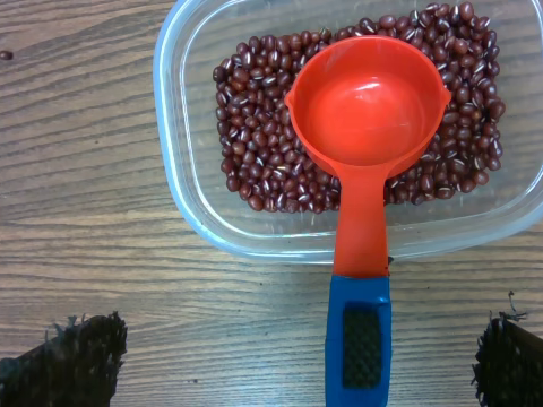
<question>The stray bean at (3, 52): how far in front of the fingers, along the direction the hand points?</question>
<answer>6.9 inches</answer>
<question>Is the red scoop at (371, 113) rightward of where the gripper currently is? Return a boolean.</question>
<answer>true</answer>
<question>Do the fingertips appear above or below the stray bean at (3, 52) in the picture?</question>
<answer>below</answer>
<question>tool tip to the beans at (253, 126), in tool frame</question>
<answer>left: 1.0 inches; up: 1.2 inches; forward: 4.1 inches</answer>
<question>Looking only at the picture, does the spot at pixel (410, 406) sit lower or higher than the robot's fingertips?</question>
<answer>lower</answer>
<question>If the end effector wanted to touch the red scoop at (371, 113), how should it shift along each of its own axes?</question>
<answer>right: 1.2 inches; up: 1.5 inches; forward: 3.8 inches</answer>
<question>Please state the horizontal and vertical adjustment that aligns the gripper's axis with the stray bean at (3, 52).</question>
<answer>left: 7.5 inches; up: 2.4 inches</answer>
